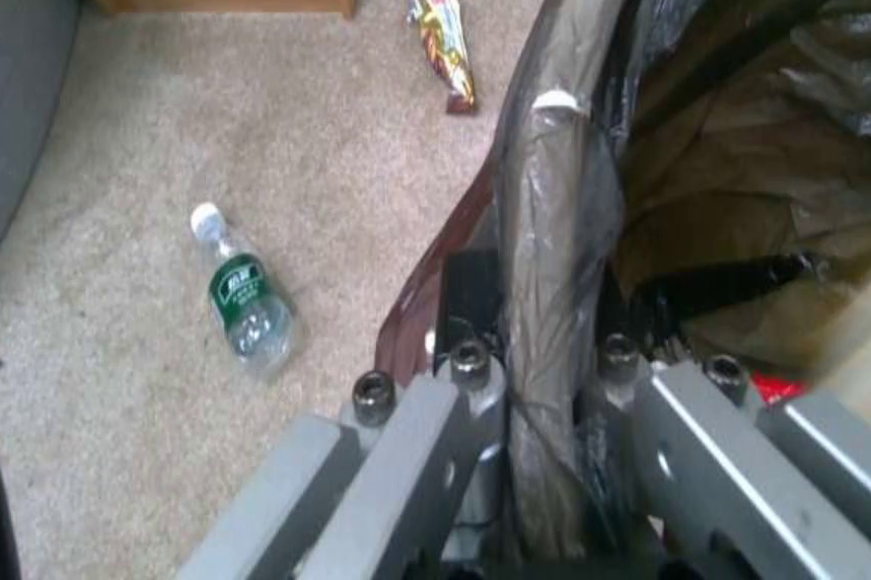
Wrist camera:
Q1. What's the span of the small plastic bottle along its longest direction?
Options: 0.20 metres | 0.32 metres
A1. 0.20 metres

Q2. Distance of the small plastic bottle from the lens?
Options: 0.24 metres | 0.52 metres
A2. 0.52 metres

